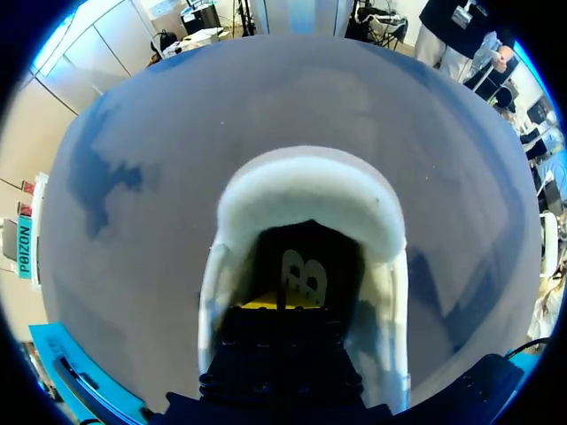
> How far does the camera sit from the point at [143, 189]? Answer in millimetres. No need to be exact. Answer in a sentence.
The depth is 169 mm.
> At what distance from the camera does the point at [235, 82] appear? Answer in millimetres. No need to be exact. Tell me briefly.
Depth: 191 mm.
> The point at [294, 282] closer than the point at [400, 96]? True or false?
True.
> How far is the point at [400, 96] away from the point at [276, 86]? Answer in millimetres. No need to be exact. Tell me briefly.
Just about 165 mm.
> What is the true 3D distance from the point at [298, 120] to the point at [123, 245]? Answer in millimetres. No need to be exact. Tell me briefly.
About 239 mm apart.
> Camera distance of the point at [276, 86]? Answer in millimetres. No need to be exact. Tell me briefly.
Close to 184 mm.
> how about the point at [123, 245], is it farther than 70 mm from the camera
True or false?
True.
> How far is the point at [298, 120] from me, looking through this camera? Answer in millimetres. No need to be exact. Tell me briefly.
About 171 mm.
